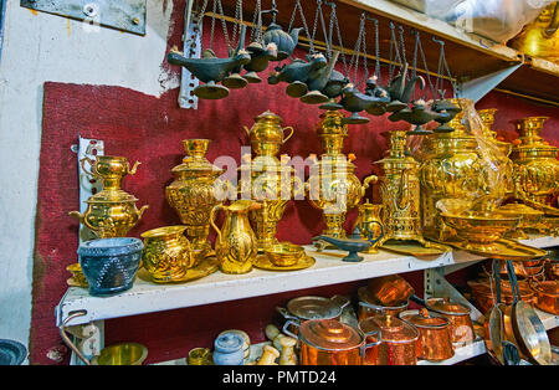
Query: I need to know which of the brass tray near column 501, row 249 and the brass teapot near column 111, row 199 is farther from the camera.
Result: Probably the brass tray.
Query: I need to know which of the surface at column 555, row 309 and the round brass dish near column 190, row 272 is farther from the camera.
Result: Probably the surface at column 555, row 309.
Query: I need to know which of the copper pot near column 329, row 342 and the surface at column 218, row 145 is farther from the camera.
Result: Probably the surface at column 218, row 145.
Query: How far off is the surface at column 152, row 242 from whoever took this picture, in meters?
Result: Approximately 0.798m.
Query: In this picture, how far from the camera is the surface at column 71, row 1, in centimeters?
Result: Its depth is about 95.5cm.
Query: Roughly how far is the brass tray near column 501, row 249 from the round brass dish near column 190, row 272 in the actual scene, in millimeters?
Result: 1000mm
